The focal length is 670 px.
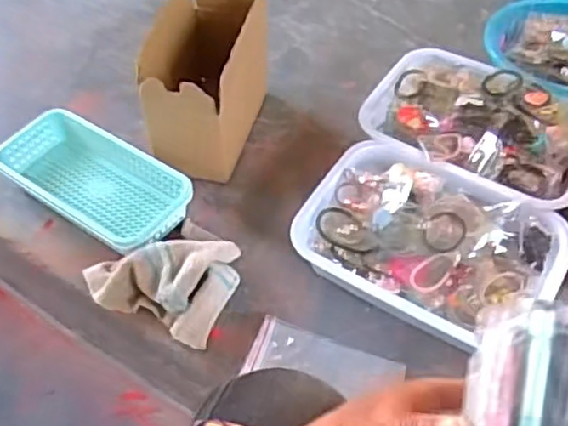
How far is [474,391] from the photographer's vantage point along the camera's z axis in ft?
1.160

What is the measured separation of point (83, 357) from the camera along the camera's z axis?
3.036 ft

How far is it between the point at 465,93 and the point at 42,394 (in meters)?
0.705

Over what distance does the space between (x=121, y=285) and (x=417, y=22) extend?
0.688m

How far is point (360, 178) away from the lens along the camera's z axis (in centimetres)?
83.1

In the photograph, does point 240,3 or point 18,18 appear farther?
point 18,18

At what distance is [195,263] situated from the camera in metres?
0.765

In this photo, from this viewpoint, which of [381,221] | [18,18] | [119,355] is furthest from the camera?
[18,18]

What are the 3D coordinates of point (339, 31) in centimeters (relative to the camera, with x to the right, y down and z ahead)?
(9.1, -29.8, 111.7)

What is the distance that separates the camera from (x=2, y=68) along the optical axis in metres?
1.075

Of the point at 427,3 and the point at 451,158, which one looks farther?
the point at 427,3

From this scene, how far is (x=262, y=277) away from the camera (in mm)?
834

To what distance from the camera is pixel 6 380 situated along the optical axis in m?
0.919

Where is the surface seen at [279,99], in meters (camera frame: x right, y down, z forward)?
(-0.008, -0.173, 1.023)

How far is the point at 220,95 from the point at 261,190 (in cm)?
16.4

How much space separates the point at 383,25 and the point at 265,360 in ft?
2.118

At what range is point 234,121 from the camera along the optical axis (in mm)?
881

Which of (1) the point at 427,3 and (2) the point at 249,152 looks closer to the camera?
(2) the point at 249,152

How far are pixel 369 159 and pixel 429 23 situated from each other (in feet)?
1.351

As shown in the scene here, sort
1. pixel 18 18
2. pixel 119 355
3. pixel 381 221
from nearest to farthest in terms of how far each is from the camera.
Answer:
1. pixel 381 221
2. pixel 119 355
3. pixel 18 18

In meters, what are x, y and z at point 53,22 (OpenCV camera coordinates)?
(-0.392, -0.323, 1.130)

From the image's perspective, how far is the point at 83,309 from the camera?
34.32 inches

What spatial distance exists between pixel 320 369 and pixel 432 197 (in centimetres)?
24.2
